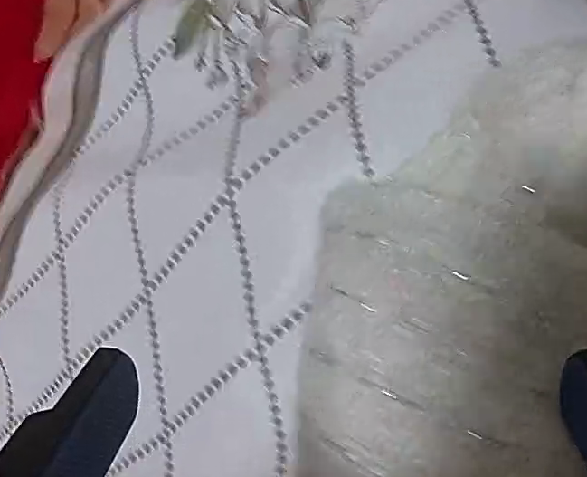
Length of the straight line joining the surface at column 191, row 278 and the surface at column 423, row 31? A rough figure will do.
13 cm
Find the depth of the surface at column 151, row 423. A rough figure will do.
21 cm
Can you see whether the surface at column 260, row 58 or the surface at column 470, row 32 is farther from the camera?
the surface at column 260, row 58
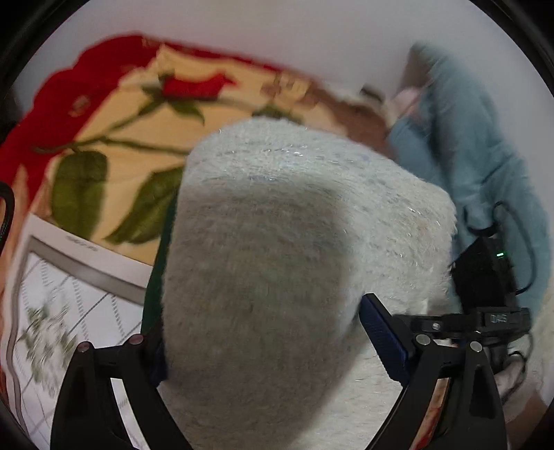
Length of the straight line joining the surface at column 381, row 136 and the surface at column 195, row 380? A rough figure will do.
57 cm
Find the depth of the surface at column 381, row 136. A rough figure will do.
45 cm
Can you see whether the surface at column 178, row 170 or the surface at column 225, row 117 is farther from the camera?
the surface at column 225, row 117
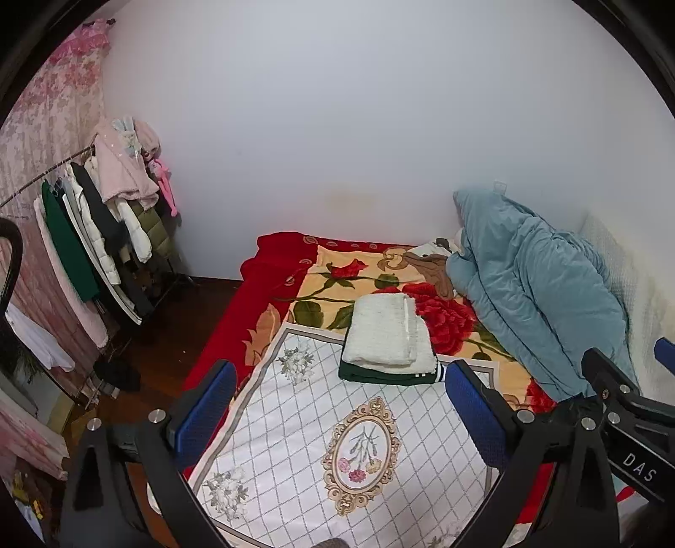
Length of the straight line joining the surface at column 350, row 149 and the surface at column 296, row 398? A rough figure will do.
105 cm
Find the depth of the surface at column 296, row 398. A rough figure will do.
72 cm
